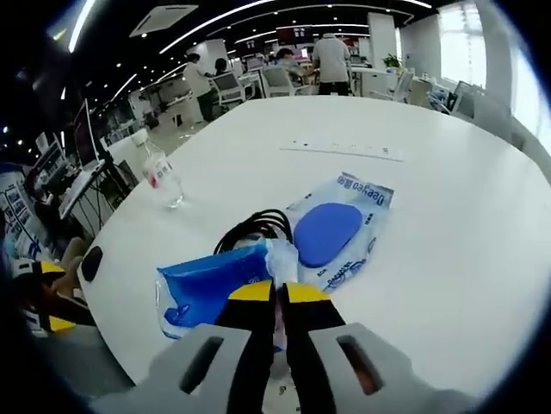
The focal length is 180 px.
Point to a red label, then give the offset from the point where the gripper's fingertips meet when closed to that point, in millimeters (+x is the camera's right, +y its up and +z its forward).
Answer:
(153,180), offset (-246, 99, 156)

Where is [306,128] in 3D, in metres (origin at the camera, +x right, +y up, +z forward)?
(0.083, 0.221, 0.498)

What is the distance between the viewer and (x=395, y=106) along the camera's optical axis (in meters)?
0.60

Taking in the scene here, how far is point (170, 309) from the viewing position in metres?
0.13

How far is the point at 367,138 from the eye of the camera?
40.8 centimetres

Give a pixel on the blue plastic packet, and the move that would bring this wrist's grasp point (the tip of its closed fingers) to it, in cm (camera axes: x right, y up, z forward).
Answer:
[211, 285], offset (-6.5, -1.0, 0.1)

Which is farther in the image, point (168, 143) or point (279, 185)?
point (168, 143)

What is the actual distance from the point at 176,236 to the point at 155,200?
17.2 centimetres

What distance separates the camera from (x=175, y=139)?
3094 mm

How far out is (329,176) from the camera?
324 millimetres

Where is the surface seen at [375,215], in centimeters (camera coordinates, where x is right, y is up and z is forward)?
(13.6, -1.6, 23.0)

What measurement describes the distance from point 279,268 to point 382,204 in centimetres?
19.6

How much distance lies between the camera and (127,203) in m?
0.41

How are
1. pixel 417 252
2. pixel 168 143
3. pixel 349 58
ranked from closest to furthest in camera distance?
1. pixel 417 252
2. pixel 349 58
3. pixel 168 143

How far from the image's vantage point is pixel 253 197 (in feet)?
1.05

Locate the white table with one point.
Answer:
[448, 233]

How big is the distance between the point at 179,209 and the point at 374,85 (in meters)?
2.83

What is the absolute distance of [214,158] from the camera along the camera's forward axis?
463 mm

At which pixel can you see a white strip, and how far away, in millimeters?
[344, 151], 375 millimeters

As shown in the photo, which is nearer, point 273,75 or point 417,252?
point 417,252

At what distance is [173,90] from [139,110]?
1.14 metres
